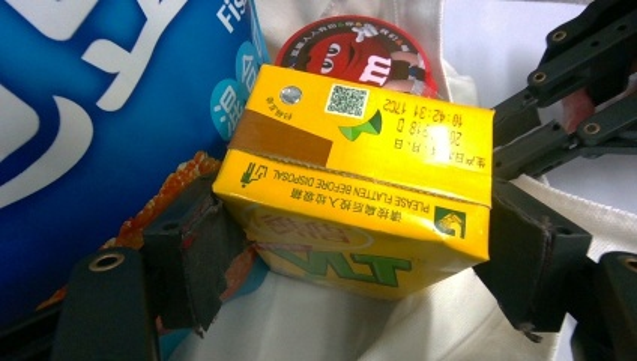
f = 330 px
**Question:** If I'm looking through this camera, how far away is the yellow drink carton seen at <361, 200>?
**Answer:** roughly 7.0 cm

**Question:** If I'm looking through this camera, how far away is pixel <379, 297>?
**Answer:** roughly 15.7 cm

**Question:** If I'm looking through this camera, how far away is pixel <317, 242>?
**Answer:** roughly 8.6 cm

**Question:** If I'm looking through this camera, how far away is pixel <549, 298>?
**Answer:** roughly 7.0 cm

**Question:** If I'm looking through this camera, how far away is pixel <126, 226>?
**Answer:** roughly 7.2 cm

